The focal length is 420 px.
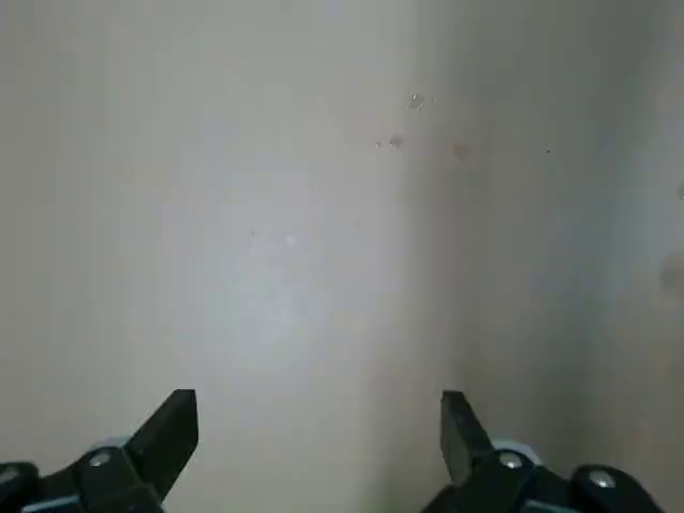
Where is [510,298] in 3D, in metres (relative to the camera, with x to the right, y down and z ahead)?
(0.227, 0.049, 0.564)

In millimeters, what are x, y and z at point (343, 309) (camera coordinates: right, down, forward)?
(0, 65, 576)

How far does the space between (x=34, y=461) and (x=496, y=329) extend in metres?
0.734

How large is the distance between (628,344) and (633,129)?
287 millimetres

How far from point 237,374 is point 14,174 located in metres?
0.408

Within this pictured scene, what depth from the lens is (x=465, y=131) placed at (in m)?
0.522

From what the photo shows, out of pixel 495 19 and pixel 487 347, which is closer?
pixel 495 19

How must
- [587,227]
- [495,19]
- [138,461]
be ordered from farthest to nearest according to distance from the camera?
1. [587,227]
2. [495,19]
3. [138,461]

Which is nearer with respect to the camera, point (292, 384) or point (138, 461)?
point (138, 461)

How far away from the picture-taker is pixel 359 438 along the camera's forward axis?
0.616 metres

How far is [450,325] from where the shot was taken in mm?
575

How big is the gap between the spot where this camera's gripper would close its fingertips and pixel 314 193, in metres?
0.415

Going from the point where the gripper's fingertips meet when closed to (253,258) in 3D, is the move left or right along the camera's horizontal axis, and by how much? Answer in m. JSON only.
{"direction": "left", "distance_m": 0.115}

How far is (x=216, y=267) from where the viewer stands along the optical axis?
0.572 m

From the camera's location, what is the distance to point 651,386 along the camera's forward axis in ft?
1.903

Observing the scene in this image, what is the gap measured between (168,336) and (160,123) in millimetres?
293

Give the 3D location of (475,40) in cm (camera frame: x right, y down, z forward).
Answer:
(15.9, -27.0, 49.9)

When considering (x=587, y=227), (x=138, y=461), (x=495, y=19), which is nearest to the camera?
(x=138, y=461)

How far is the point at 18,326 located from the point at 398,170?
58.9 centimetres

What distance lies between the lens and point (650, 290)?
552mm

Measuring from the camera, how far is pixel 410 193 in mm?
540

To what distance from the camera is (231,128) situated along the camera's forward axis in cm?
53.3

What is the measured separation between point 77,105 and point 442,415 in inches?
23.81

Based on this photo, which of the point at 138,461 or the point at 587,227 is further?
the point at 587,227

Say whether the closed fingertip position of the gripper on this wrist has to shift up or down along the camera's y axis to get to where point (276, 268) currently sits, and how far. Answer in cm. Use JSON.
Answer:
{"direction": "up", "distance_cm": 4.2}

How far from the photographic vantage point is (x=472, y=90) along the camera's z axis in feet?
1.677

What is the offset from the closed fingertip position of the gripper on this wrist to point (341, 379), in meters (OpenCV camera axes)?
(0.005, 0.119, 0.442)
